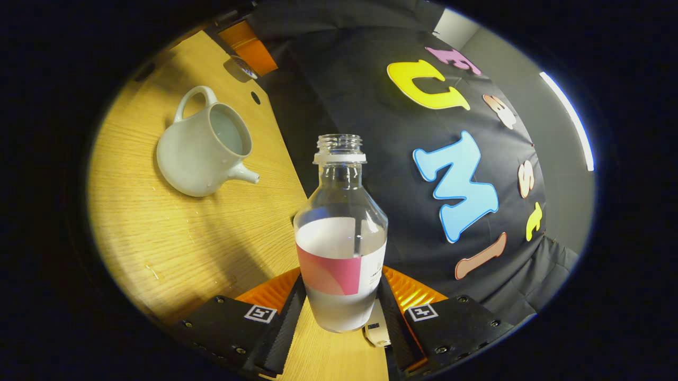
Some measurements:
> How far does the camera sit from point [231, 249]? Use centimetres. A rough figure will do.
14
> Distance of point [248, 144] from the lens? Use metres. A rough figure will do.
0.13
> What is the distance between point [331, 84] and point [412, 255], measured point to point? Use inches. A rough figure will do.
28
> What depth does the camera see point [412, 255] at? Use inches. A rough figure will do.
19
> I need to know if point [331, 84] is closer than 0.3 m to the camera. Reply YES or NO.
NO
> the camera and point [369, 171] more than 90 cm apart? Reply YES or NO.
NO
